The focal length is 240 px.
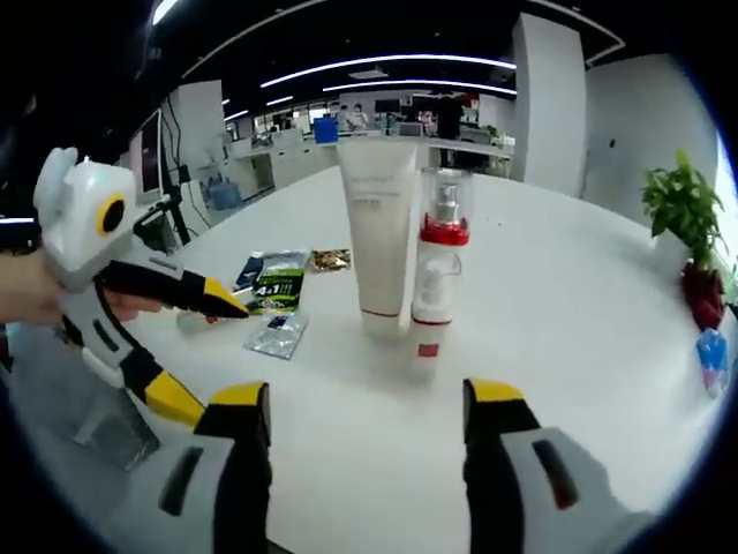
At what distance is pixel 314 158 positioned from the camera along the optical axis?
8.084ft

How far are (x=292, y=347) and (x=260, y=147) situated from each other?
3.713 m

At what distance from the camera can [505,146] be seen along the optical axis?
345.0 cm

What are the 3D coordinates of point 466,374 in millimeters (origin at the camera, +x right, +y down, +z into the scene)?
(94, 94, 203)

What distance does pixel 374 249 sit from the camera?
19.3cm

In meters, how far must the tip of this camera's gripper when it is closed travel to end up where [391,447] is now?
0.083

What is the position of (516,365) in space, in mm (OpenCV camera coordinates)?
(152, 92, 201)

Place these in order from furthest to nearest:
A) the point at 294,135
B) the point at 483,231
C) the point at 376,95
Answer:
the point at 376,95
the point at 294,135
the point at 483,231

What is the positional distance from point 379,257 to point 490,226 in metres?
0.378

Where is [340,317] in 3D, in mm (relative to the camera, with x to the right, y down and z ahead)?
(-30, 49, 276)

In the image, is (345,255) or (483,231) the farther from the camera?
(483,231)

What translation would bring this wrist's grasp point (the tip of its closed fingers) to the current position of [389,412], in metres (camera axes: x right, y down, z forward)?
(0.007, 0.060, 0.052)

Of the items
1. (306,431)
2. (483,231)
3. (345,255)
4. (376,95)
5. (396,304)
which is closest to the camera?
(306,431)

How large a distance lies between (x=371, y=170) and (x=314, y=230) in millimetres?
336

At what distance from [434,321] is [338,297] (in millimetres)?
174

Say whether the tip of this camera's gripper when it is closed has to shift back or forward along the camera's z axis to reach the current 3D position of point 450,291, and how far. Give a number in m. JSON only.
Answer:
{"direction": "forward", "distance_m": 0.019}

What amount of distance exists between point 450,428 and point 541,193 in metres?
0.950

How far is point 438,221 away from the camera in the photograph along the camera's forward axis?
0.164m

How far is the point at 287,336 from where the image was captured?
0.253 metres

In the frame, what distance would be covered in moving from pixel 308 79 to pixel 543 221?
5852 millimetres

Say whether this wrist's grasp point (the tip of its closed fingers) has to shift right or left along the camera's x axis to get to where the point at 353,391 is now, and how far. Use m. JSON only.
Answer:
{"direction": "left", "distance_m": 0.024}

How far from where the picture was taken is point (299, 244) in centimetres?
43.4

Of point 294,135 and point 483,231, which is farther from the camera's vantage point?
point 294,135

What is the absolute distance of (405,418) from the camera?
0.174 meters

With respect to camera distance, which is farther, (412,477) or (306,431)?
(306,431)

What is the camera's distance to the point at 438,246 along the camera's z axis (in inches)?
6.55

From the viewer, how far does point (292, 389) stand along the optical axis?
0.201 m
